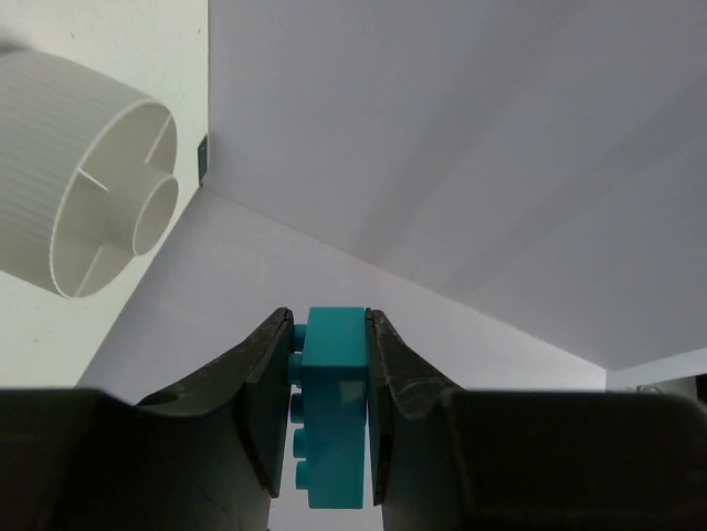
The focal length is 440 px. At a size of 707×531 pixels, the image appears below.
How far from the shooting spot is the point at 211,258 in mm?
816

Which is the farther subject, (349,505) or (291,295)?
(291,295)

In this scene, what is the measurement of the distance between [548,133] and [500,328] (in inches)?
20.60

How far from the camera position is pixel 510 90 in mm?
489

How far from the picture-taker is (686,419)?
32 mm

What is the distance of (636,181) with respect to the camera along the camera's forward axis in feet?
1.772

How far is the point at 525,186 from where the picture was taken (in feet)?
1.988

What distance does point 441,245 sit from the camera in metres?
0.786

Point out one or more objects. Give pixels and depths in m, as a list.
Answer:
- cyan lego (335,409): 0.131 m

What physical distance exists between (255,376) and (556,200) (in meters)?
0.623

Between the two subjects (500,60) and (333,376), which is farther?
(500,60)

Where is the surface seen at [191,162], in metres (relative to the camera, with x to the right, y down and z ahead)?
(-0.247, -0.172, 0.694)

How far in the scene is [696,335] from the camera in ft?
2.570

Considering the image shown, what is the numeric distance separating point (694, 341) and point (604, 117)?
56.8cm

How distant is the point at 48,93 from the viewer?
23.7cm

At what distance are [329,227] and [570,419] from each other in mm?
822

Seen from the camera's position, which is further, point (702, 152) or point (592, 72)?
point (702, 152)

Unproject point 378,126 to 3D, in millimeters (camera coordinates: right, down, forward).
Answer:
(45, -196, 596)
